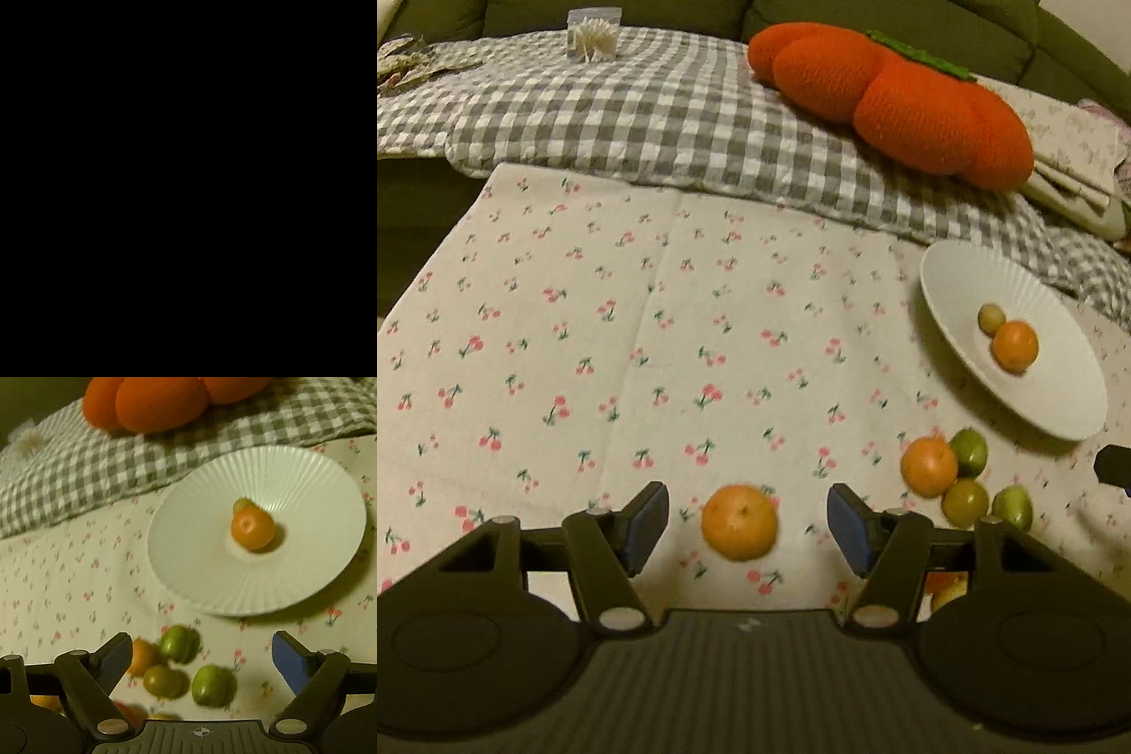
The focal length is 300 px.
**Let me know how far beyond the point at x=36, y=724 the white ribbed plate at x=304, y=478 sits along the viewing direction. Use centimetres. Leave out the unit.**
23.8

**depth of the point at x=313, y=440
Use centimetres. Leave out the unit.**
33.1

**is the point at x=54, y=451 more distant from the lens than the point at x=367, y=627**
Yes.

**Depth of the point at x=218, y=492 from the viewer? Use centimetres. Leave out the unit.**
33.6

